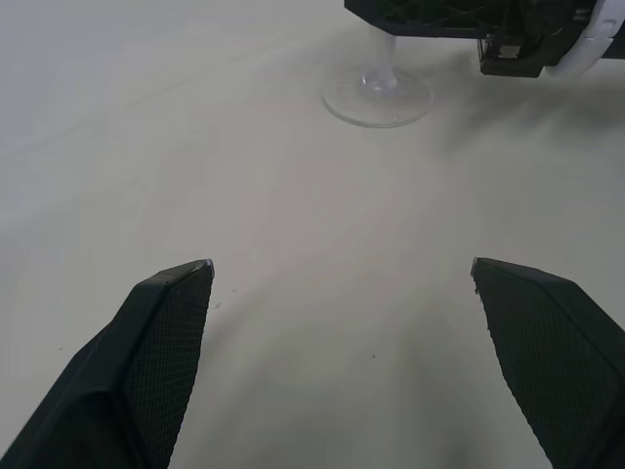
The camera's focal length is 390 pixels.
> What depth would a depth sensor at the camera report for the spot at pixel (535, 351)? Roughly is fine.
7 cm.
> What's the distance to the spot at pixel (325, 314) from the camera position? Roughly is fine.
15 cm.
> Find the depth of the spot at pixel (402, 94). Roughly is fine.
25 cm.
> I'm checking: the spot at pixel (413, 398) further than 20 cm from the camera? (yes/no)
No.
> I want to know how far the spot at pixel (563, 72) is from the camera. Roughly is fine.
18 cm.
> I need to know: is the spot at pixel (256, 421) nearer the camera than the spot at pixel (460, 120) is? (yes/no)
Yes.
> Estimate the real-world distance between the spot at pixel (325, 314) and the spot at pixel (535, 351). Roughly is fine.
8 cm.
